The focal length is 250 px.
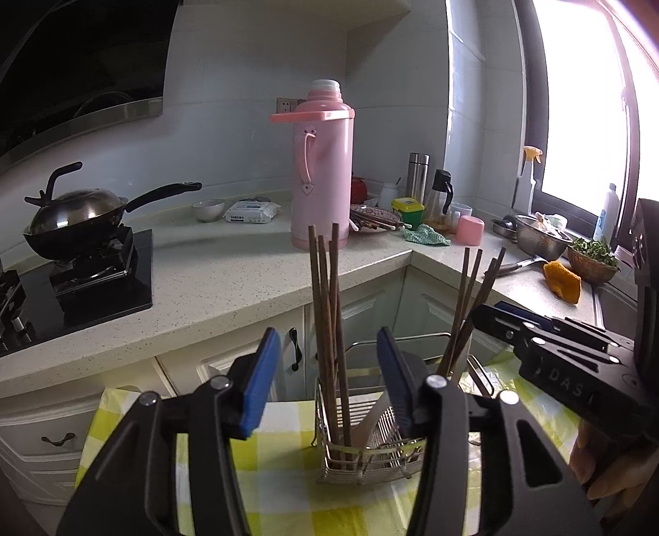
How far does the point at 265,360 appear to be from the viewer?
9.8 cm

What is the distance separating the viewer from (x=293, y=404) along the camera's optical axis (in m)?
0.32

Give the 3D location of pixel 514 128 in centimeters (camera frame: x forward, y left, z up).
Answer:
(67.5, -72.8, 56.2)

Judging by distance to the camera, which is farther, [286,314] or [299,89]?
[299,89]

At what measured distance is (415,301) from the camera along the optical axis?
641mm

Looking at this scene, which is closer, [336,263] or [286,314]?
[336,263]

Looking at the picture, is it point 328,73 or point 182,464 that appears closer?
point 182,464

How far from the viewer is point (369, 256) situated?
54.2cm

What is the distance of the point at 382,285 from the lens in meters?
0.61

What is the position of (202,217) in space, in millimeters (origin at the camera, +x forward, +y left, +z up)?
(704, 390, 167)

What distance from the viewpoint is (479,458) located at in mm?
227

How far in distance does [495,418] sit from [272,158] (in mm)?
988

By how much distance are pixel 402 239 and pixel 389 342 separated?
0.57m

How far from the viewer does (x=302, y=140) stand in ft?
1.40

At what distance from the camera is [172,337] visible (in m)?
0.31

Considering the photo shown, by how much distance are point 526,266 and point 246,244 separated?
0.73 m

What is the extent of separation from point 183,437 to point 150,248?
1.571 feet

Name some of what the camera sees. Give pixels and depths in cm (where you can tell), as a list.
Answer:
- wire metal utensil basket (366,449)
- yellow checked tablecloth (284,486): 21.1 cm
- brown wooden chopsticks (327,313): 18.2 cm
